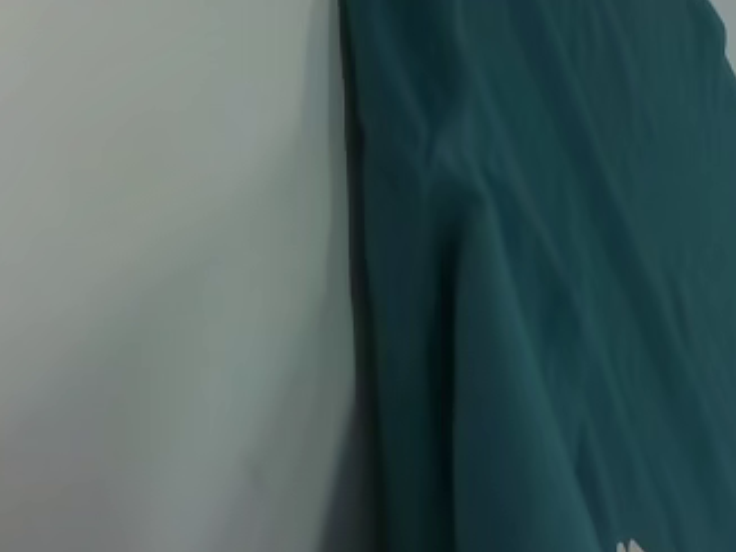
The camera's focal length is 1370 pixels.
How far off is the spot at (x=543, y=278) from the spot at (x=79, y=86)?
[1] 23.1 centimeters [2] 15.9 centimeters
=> 2
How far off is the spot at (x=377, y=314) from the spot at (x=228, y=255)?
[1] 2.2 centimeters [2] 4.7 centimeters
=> 2
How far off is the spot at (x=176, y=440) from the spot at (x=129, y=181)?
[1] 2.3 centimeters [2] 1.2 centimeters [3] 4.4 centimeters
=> 3
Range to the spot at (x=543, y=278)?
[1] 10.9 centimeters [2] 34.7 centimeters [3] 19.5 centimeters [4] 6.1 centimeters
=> 2
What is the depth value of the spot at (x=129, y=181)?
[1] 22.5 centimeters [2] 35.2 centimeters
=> 1
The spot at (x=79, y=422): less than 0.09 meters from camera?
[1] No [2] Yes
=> 1
